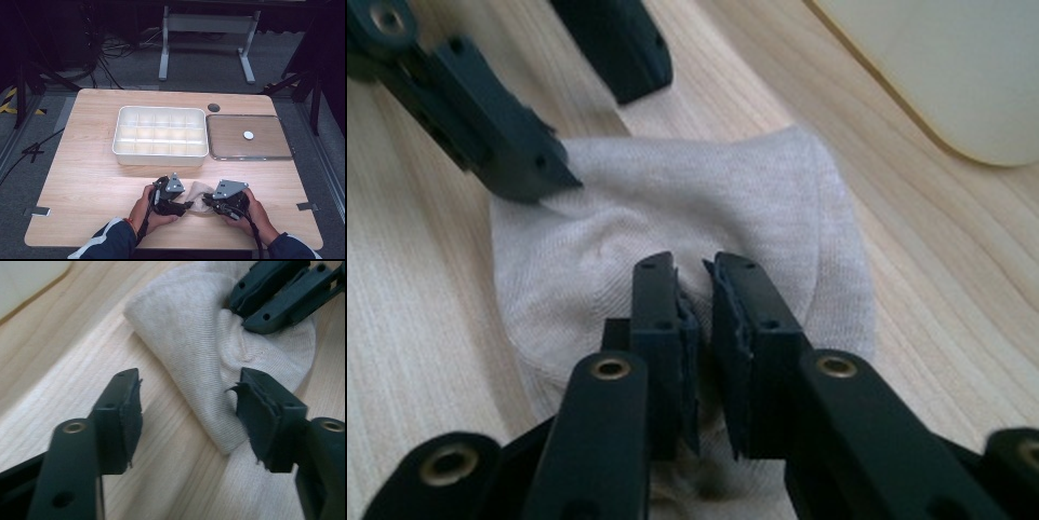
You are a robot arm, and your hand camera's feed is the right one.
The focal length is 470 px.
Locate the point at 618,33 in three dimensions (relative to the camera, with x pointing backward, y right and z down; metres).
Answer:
(-0.126, -0.020, -0.062)

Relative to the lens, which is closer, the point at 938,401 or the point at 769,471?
the point at 769,471

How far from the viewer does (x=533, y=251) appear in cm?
9.9

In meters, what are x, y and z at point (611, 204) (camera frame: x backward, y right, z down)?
(-0.104, -0.018, -0.012)

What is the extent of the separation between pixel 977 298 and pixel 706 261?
95mm

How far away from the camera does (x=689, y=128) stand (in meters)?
0.15

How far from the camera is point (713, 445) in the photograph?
9.0 centimetres

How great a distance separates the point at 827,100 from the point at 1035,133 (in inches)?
2.42

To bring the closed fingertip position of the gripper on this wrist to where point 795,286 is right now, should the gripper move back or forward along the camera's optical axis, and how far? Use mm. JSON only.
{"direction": "back", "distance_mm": 20}

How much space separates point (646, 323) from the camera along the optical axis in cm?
7.0

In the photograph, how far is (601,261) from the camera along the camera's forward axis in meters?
0.10

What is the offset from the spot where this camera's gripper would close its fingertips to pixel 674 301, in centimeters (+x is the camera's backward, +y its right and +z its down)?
(3.6, -0.2, -0.2)

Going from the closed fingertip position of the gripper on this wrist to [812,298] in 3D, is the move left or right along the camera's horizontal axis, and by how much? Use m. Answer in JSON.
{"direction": "right", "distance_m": 0.024}

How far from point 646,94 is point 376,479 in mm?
119

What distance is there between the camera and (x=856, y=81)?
17.7 centimetres

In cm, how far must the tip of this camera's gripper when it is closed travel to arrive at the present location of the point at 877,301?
5.9

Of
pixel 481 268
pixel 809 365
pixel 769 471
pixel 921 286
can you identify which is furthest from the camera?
pixel 921 286

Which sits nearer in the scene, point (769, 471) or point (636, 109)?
point (769, 471)

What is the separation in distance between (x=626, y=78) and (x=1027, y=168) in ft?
0.47

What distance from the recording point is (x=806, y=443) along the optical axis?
65 mm

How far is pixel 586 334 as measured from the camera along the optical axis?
0.09 m

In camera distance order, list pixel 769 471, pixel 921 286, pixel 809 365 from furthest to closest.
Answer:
pixel 921 286 > pixel 769 471 > pixel 809 365

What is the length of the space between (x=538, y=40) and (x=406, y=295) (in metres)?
0.10

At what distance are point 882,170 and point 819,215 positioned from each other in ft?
0.25

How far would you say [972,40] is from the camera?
0.470 ft

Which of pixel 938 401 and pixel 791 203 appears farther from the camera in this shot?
pixel 938 401

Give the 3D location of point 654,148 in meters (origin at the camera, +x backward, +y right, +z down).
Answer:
(-0.106, -0.009, -0.025)
